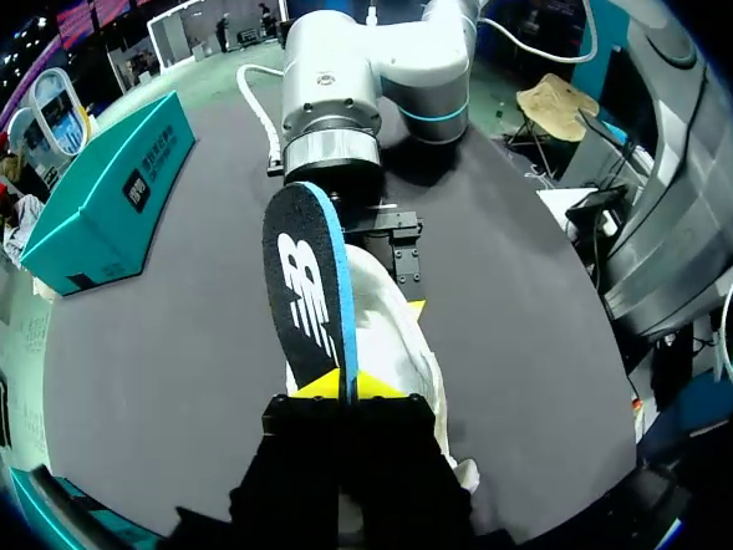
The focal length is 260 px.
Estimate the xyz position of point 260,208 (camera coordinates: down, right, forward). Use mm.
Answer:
(-91, -144, 331)

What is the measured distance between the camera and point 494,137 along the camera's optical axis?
172.9 centimetres

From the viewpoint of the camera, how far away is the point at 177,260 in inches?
11.46

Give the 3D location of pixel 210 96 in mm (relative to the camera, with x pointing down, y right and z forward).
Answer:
(-2489, -2142, 2549)

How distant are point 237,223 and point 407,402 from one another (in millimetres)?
322

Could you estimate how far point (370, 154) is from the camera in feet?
0.557

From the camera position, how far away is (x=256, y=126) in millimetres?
457

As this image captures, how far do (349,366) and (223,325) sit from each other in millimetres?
204

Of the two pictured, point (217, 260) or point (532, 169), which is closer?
point (217, 260)

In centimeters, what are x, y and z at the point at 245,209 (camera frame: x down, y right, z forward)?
(-9.1, -16.7, 33.2)

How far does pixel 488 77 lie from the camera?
2.652 meters

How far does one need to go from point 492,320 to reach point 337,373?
203mm

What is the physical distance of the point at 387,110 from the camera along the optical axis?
0.472 metres

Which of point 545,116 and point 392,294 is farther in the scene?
point 545,116

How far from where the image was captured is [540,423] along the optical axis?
0.192 meters

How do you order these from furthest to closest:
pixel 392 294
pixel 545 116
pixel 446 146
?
pixel 545 116, pixel 446 146, pixel 392 294

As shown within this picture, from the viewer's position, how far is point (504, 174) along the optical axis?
371 mm

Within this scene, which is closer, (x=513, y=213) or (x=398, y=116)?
(x=513, y=213)

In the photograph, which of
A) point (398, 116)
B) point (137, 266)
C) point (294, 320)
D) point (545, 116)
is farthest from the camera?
point (545, 116)

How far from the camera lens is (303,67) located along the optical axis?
18.7cm

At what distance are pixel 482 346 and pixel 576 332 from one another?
14.0 cm

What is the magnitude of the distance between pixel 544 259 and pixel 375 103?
27.7cm

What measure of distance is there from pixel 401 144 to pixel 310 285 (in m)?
0.359
